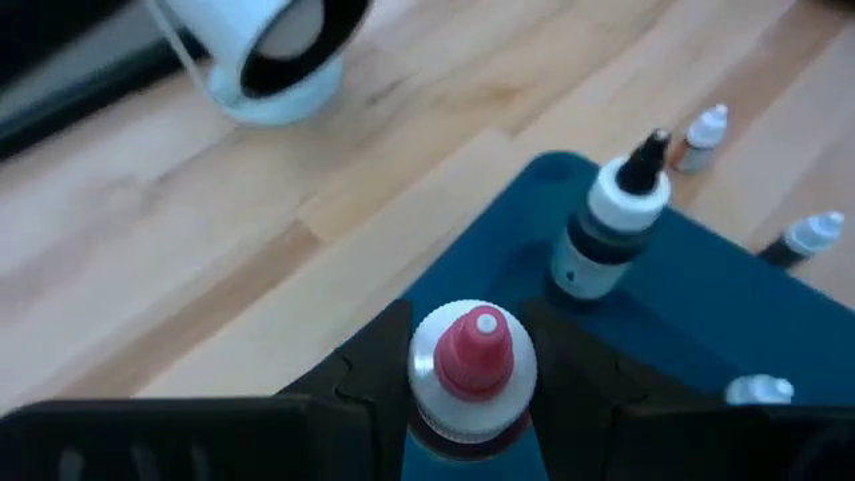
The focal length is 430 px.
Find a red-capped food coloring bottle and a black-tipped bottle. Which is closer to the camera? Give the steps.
Red-capped food coloring bottle: at (470, 360), depth ≈ 7.7 cm
Black-tipped bottle: at (613, 223), depth ≈ 16.9 cm
Compare the depths: 7.7 < 16.9
Closer: red-capped food coloring bottle
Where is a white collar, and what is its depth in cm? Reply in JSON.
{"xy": [452, 417], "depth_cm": 8.1}
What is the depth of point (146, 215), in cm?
28.7
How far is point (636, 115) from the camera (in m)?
0.32
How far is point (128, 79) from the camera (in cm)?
34.4
